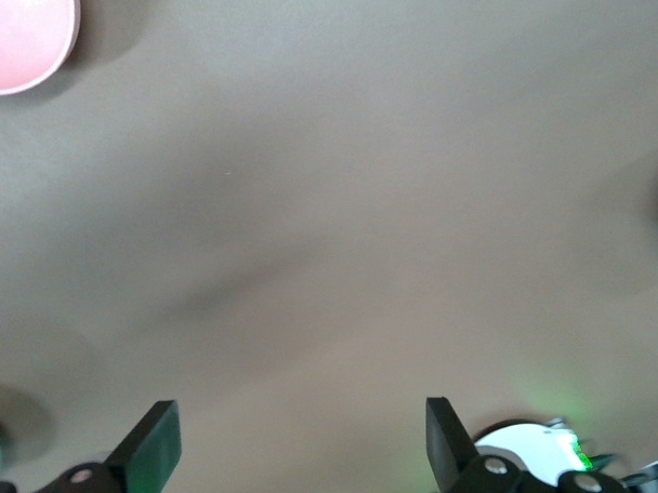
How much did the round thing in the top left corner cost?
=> Can't tell from the photo.
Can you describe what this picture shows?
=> A mostly bare, greyish-beige surface with part of a round pink item in the top left corner, two dark gripper fingers at the bottom edge, and a white rounded object with a green glow at the lower right.
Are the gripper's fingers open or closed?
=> They are open, with a wide gap between them.
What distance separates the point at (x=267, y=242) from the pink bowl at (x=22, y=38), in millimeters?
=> 245
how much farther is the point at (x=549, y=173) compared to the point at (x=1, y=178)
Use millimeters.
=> 57
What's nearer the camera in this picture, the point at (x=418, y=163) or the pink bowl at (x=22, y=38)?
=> pink bowl at (x=22, y=38)
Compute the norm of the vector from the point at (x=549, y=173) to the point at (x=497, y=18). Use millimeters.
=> 158
